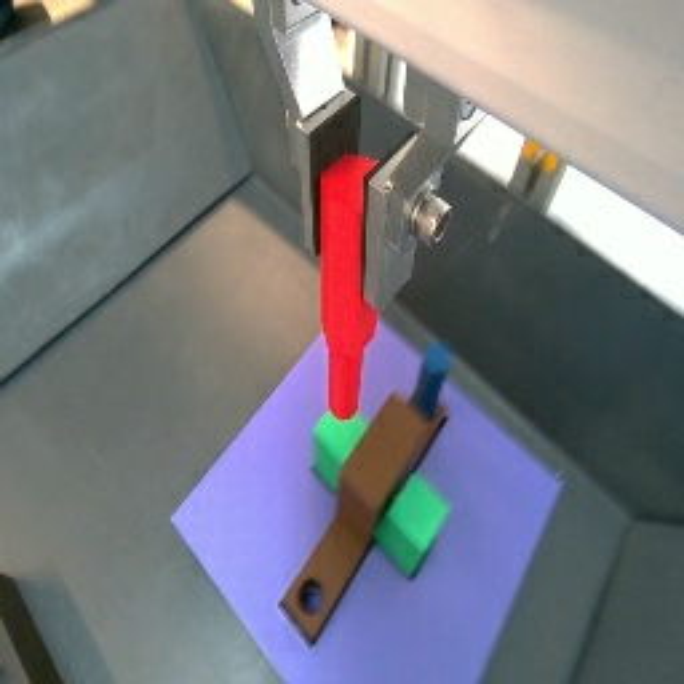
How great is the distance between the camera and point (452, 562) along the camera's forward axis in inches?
12.67

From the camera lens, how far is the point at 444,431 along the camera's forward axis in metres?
0.369

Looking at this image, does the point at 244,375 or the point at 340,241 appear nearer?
the point at 340,241

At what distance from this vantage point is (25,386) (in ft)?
1.424

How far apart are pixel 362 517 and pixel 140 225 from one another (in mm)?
386

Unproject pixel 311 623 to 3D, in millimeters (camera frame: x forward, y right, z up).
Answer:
(292, -16, -149)

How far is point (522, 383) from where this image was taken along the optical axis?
16.58 inches

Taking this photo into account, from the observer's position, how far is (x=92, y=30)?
1.543 ft

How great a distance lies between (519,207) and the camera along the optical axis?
35.4 cm

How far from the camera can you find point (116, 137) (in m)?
0.485

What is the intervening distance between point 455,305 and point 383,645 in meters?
0.259

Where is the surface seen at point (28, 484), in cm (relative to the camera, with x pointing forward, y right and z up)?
(39.0, -29.0, -10.2)

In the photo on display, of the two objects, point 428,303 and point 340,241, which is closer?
point 340,241

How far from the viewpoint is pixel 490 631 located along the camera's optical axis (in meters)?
0.302

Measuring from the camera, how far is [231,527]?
12.92 inches

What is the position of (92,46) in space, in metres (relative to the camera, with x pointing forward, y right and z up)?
(0.471, -0.276, 0.253)

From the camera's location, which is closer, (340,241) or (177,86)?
(340,241)

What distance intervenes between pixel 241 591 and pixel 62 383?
27.4 cm

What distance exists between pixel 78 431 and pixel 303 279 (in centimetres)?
26.7

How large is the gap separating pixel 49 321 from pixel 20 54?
21.2 centimetres

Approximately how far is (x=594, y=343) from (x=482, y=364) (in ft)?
0.384

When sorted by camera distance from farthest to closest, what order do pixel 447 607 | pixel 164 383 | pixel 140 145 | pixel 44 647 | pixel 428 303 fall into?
pixel 140 145 → pixel 428 303 → pixel 164 383 → pixel 44 647 → pixel 447 607

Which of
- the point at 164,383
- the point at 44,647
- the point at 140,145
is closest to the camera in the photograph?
the point at 44,647
